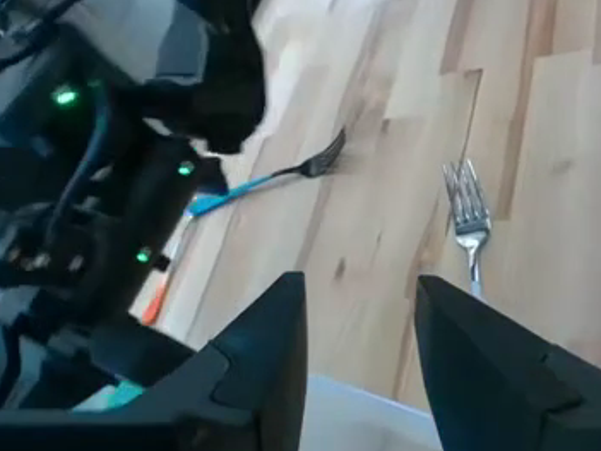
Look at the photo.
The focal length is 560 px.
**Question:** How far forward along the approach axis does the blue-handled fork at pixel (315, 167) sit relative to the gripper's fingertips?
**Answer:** about 16.0 inches

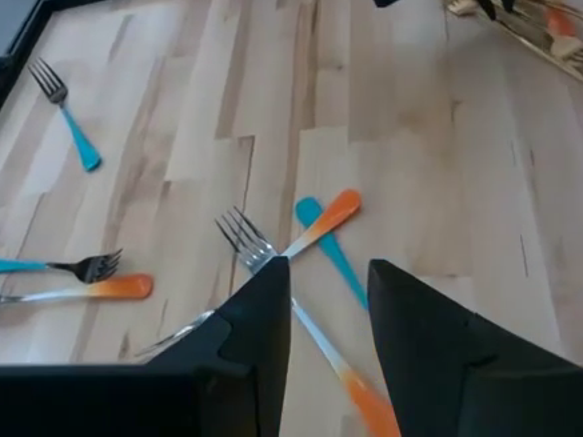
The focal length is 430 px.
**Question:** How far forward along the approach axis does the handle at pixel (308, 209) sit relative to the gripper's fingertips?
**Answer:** about 9.1 inches

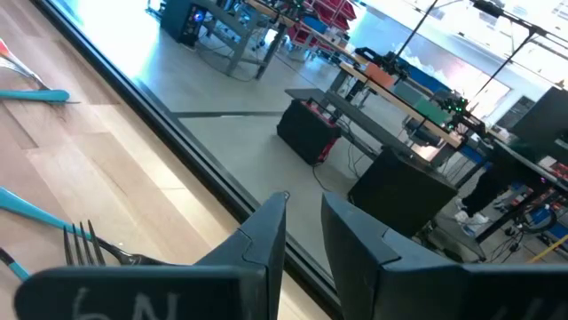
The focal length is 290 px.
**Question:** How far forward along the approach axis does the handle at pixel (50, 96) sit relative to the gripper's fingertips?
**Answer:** about 9.0 inches

